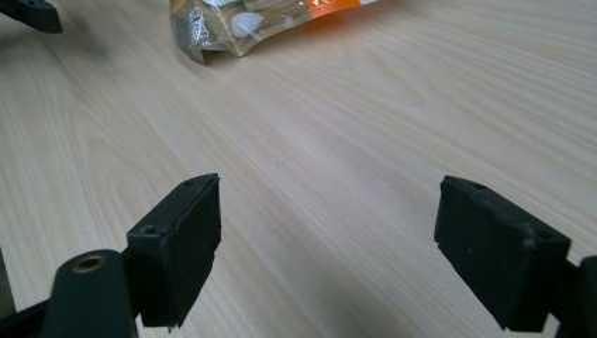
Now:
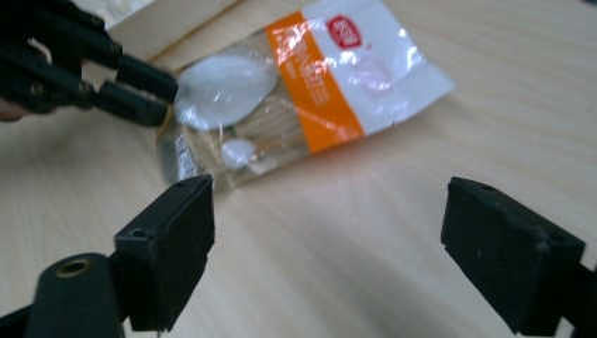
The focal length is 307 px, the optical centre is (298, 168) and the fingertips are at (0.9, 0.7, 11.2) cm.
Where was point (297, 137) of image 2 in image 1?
[298, 9]
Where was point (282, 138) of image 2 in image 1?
[285, 11]
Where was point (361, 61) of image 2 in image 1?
out of view
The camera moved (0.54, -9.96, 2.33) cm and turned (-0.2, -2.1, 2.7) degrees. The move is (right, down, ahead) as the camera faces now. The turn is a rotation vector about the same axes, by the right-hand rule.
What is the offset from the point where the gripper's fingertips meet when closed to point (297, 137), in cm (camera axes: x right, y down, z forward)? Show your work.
Match in image 1: (298, 9)
Lens distortion: small
Without the rotation = (298, 9) rotated by (0.2, 2.1, -2.7) degrees = (302, 8)
Disparity in y = 8 - 137 = -129 px
Pixels from centre = 8 - 168 = -160 px
Depth = (focal length · move down - pixels from centre · move ahead) / disparity = (307 · (-9.96) - (-160) · 2.33) / (-129) = (-3057.72 - (-372.8)) / (-129) = -2684.92 / (-129) = 20.8 cm
Right of the camera = (x - centre x) · depth / focal length = (297 - 298) · 20.8 / 307 = -0.1 cm
Down from the camera = (y - centre y) · depth / focal length = (137 - 168) · 20.8 / 307 = -2.1 cm
Offset = (right, down, depth) - fingertips = (-0.1, -2.1, 20.8) - (0.9, 0.7, 11.2) = (-1.0, -2.8, 9.6) cm
Would the fingertips close on that exact spot? no
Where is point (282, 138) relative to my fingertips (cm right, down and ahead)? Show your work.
Match in image 1: (285, 11)
Lens distortion: small
Without the rotation = (285, 11) rotated by (0.2, 2.1, -2.7) degrees = (289, 10)
Disparity in y = 10 - 138 = -128 px
Pixels from centre = 10 - 168 = -158 px
Depth = (focal length · move down - pixels from centre · move ahead) / disparity = (307 · (-9.96) - (-158) · 2.33) / (-128) = (-3057.72 - (-368.14)) / (-128) = -2689.58 / (-128) = 21.0 cm
Right of the camera = (x - centre x) · depth / focal length = (282 - 298) · 21.0 / 307 = -1.1 cm
Down from the camera = (y - centre y) · depth / focal length = (138 - 168) · 21.0 / 307 = -2.1 cm
Offset = (right, down, depth) - fingertips = (-1.1, -2.1, 21.0) - (0.9, 0.7, 11.2) = (-2.0, -2.8, 9.8) cm
Would the fingertips close on that exact spot? no
